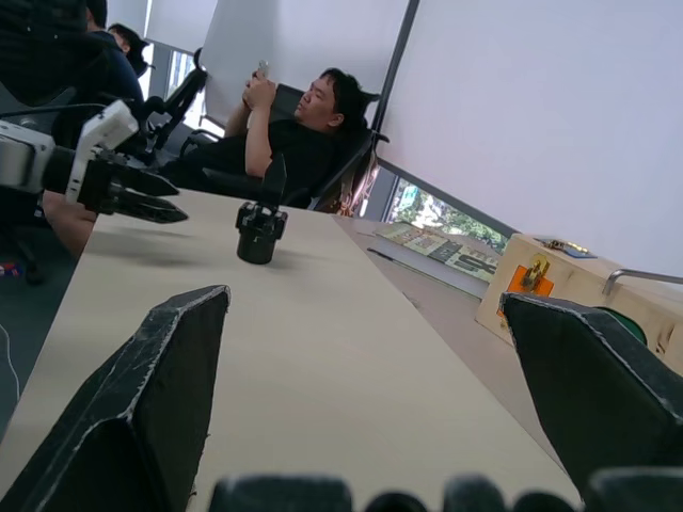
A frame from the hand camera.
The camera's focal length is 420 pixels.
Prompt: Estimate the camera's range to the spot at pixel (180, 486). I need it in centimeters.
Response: 7.0 centimeters

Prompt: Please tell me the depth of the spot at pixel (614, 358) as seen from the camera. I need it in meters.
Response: 0.067 meters

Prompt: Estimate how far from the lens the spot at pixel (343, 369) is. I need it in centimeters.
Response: 38.0 centimeters

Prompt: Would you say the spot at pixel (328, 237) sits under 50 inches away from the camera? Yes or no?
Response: yes

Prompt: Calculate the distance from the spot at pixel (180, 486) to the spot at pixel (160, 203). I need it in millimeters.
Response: 462 millimeters

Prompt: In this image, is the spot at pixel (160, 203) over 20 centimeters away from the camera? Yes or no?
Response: yes

